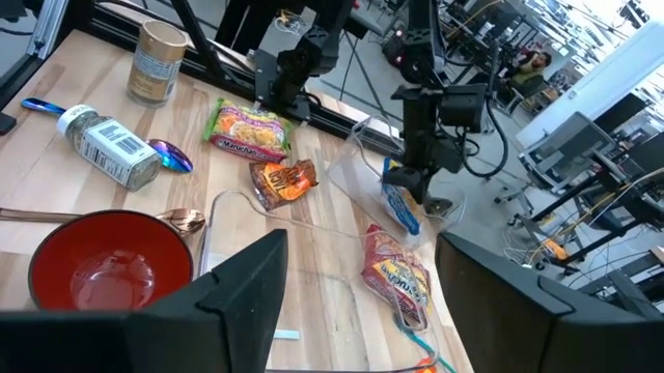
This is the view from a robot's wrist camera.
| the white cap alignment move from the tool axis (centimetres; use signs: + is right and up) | (-29.8, +0.6) |
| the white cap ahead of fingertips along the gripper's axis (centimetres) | 29.0 |
